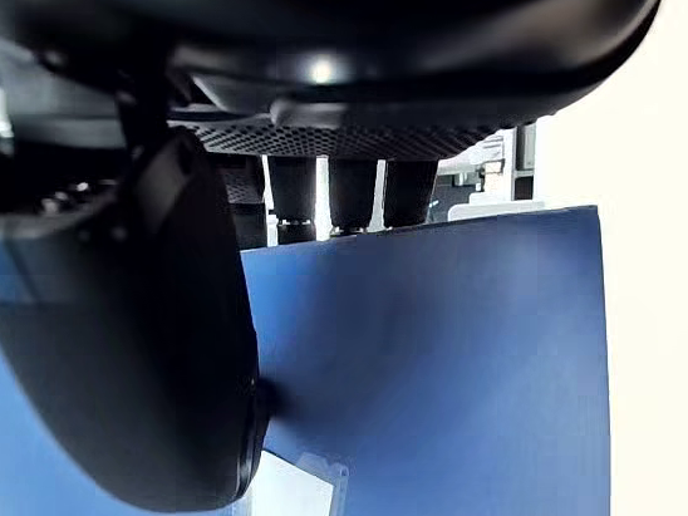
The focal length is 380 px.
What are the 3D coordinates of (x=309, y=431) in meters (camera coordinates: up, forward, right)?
(-0.049, 0.108, -0.010)

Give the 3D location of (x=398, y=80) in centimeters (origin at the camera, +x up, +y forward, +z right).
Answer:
(2.5, 5.2, 0.8)

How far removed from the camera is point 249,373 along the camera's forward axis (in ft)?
0.25

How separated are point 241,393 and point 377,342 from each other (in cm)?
4.6

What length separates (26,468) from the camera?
11.1 cm

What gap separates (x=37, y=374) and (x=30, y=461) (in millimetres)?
89

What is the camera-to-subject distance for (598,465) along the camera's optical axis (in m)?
0.11

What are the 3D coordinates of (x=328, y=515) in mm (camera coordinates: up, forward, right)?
(-72, 106, -4)

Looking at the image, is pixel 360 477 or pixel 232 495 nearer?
pixel 232 495

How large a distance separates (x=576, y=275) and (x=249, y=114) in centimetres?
9.1

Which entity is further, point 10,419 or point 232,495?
point 10,419

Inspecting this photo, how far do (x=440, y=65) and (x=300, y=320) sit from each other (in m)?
0.07

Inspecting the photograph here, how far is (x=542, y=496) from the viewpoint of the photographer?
0.365 feet

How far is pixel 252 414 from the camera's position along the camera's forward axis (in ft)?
0.26

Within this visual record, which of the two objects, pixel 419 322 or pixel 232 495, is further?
pixel 419 322

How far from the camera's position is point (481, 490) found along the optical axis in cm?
11.2

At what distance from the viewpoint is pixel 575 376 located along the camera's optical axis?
10.7 cm

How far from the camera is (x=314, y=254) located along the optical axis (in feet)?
0.33

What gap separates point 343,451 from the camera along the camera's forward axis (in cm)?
10.9
